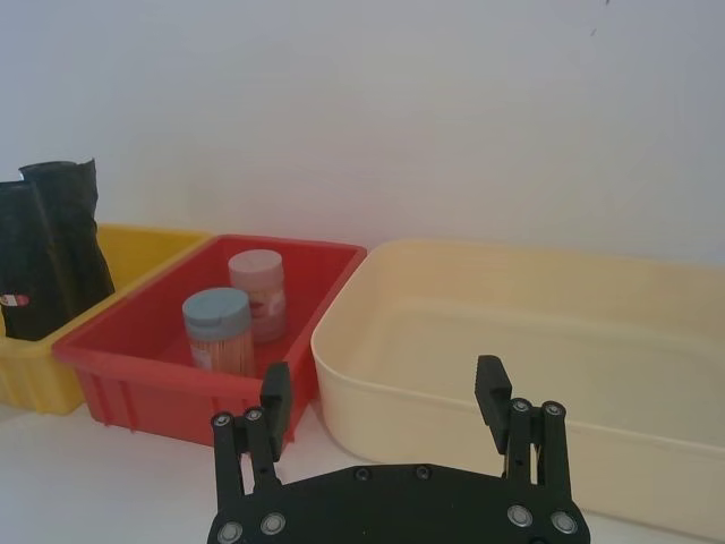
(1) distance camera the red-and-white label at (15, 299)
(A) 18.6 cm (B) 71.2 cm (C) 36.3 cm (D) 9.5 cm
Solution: (C)
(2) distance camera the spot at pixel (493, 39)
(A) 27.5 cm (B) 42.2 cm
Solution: (B)
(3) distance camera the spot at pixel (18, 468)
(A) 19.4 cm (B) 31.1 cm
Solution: (B)
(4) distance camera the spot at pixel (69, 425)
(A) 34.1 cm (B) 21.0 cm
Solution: (A)
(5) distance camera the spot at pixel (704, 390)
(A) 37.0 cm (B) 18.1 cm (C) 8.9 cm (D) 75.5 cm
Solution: (A)
